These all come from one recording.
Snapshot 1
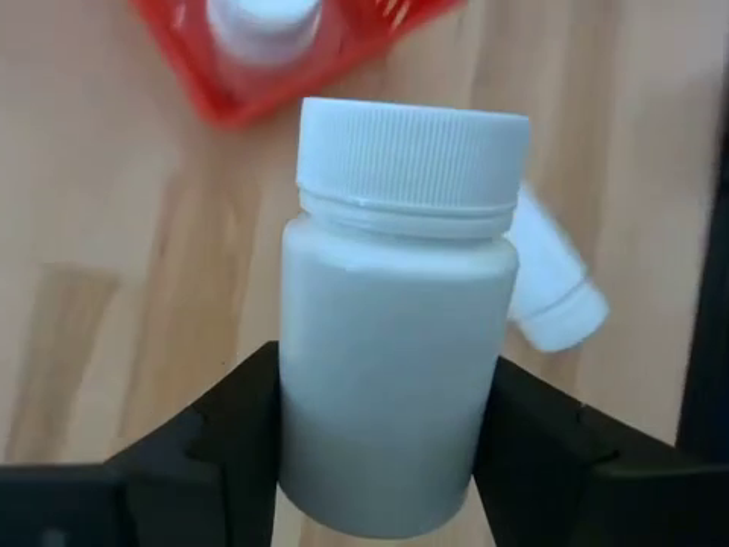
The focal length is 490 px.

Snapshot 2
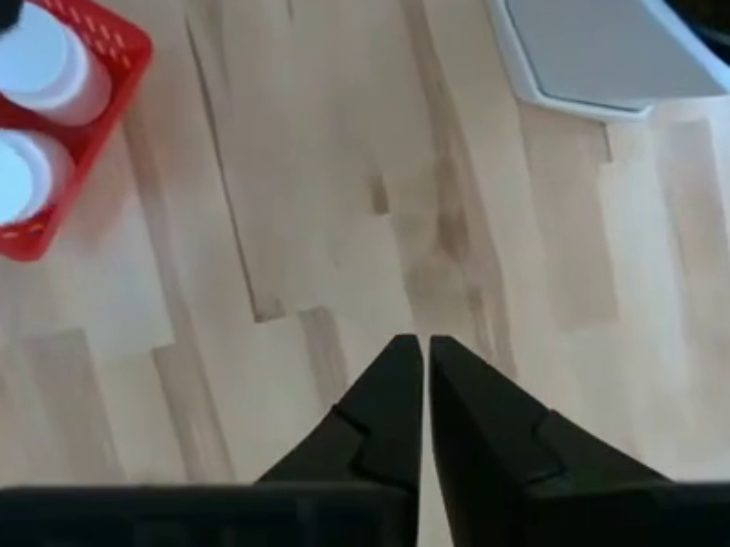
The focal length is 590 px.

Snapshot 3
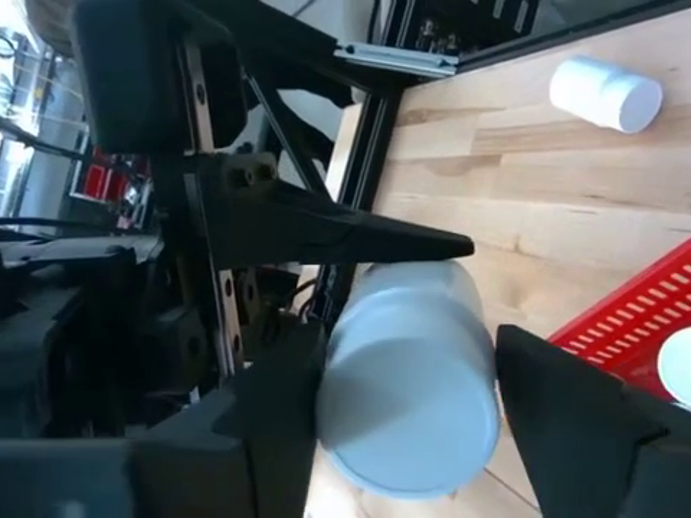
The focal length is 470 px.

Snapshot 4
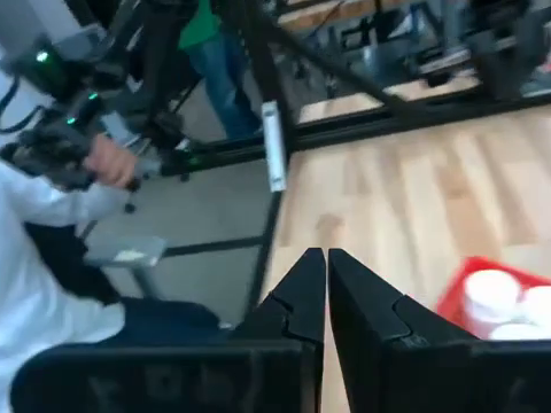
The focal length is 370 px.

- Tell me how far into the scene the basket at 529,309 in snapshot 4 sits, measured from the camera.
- approximately 10.6 in
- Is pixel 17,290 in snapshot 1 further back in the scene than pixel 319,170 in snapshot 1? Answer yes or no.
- yes
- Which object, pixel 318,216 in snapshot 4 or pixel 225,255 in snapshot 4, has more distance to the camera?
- pixel 225,255 in snapshot 4
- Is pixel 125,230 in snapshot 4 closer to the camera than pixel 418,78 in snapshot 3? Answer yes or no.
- no
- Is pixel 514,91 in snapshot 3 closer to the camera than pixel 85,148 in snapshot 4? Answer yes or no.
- yes
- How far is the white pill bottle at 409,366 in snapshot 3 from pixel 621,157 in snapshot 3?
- approximately 12.4 in
